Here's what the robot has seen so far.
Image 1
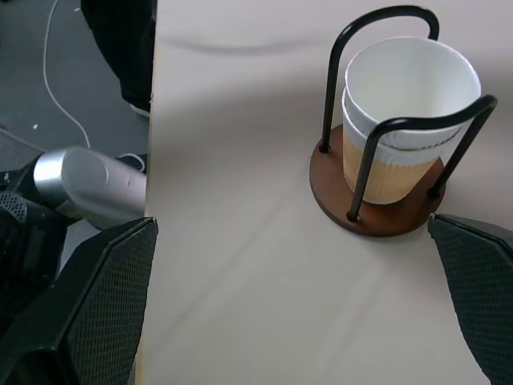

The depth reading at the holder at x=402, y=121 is 203mm.
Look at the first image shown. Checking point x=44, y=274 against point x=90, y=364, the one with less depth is point x=90, y=364.
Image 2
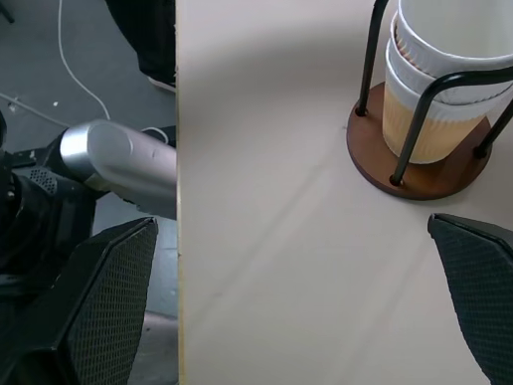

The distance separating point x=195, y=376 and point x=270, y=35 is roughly 302mm.
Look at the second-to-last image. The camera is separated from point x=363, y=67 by 248mm.
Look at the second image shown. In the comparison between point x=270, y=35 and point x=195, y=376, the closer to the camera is point x=195, y=376.
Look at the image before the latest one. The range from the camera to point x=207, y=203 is 329mm.
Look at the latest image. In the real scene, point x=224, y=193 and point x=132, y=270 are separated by 230mm, point to point.
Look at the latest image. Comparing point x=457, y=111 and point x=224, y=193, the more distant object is point x=224, y=193.
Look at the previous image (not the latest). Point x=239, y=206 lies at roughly 326mm from the camera.
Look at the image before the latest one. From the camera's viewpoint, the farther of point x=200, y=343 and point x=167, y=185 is point x=167, y=185.
